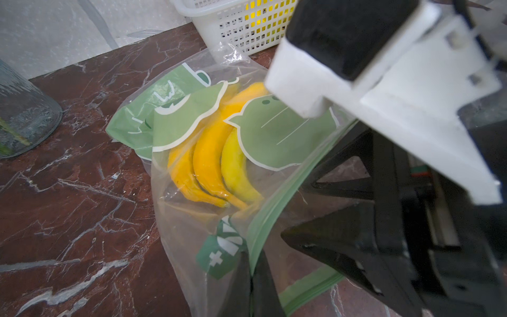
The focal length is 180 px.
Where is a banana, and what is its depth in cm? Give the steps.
Pixel: (236, 181)
Endpoints: (222, 173), (246, 164)
Span in the image = √((246 − 222)² + (173 − 164)²) = 26 px
Actual span ≈ 2.8 cm
Depth = focal length × actual span ÷ span in the image = 180 × 2.8 ÷ 26 = 19.4 cm
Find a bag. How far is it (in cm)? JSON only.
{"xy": [238, 151], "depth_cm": 19.4}
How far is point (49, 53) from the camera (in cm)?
42.4
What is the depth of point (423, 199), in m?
0.071
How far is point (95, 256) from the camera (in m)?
0.202
